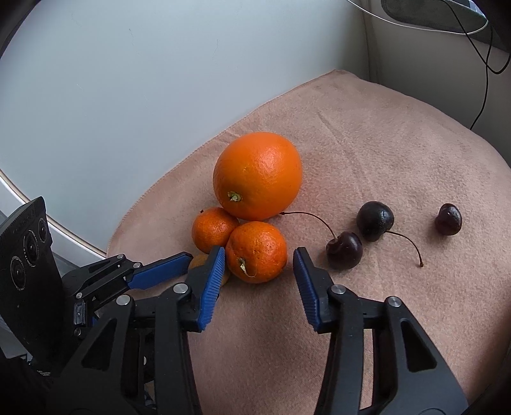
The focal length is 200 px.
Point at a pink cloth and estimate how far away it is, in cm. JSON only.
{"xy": [368, 141], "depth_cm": 16.9}
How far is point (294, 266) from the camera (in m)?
0.113
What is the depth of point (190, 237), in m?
0.169
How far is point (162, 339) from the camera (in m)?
0.048
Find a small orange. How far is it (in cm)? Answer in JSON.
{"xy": [256, 248], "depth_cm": 11.1}
